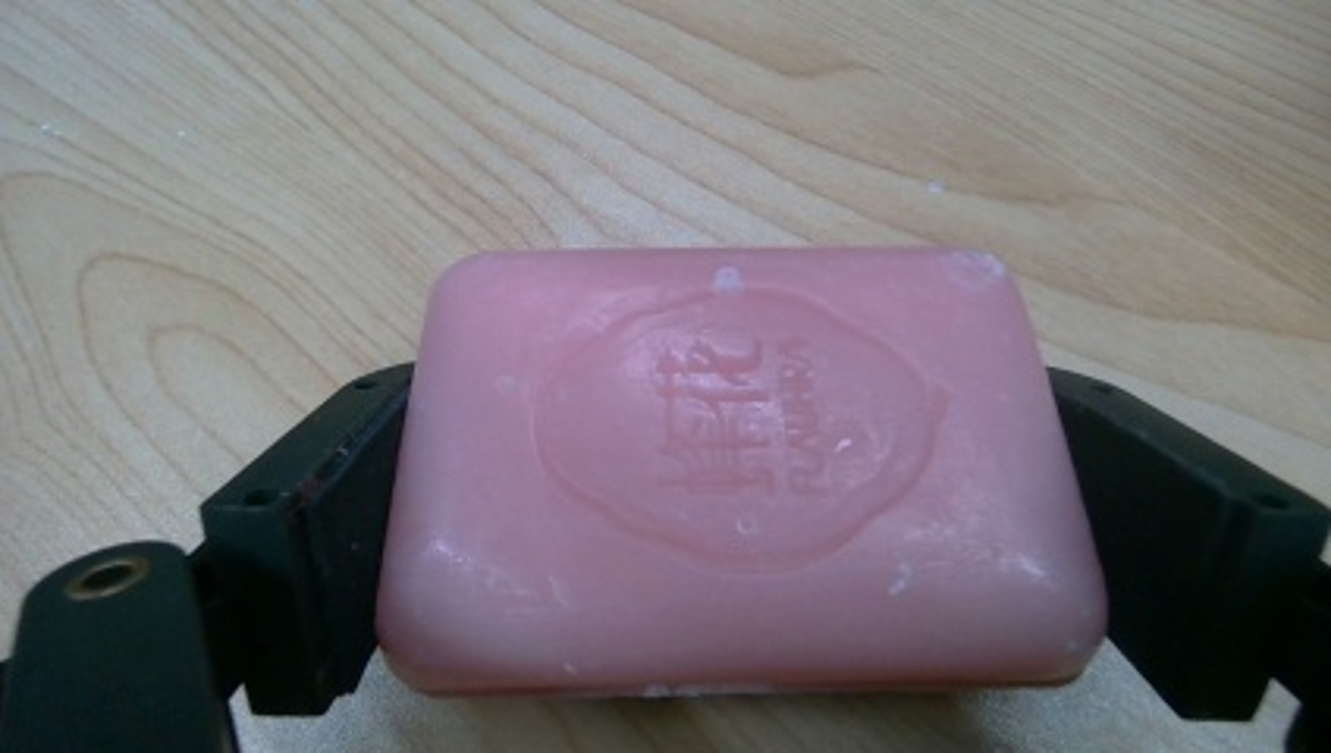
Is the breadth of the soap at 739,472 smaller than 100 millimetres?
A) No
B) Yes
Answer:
B
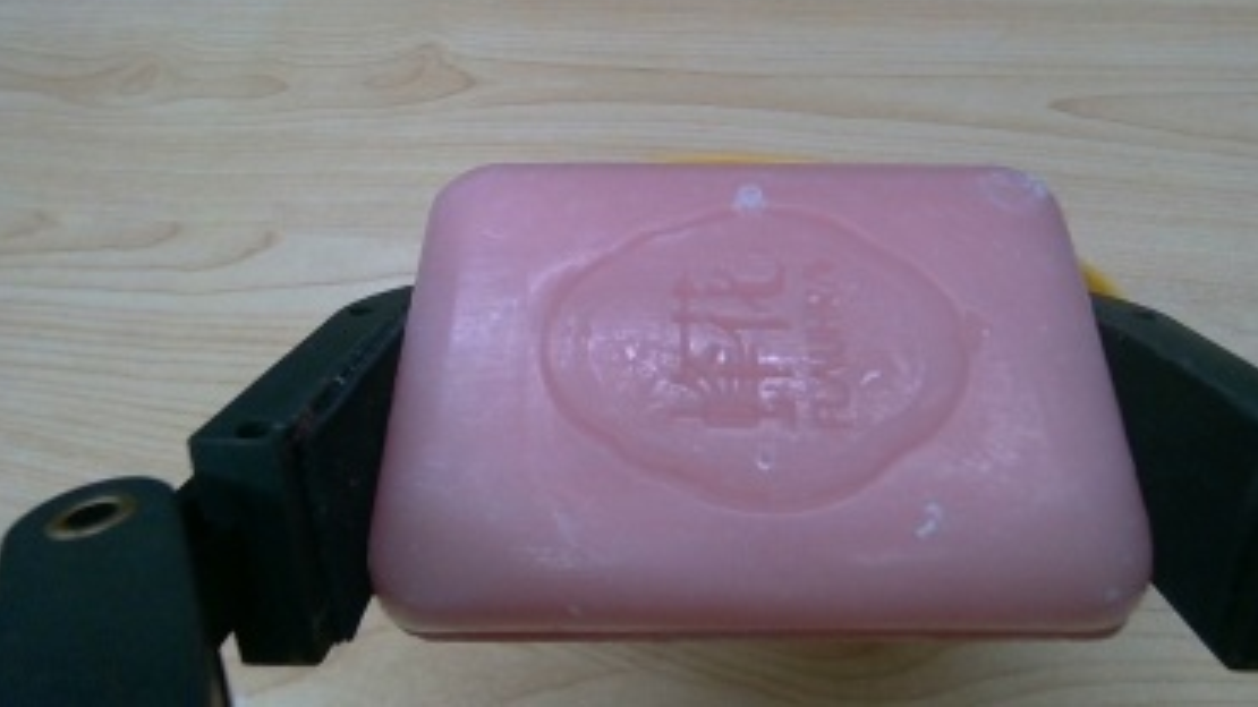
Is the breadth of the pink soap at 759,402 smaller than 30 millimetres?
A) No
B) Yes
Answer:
A
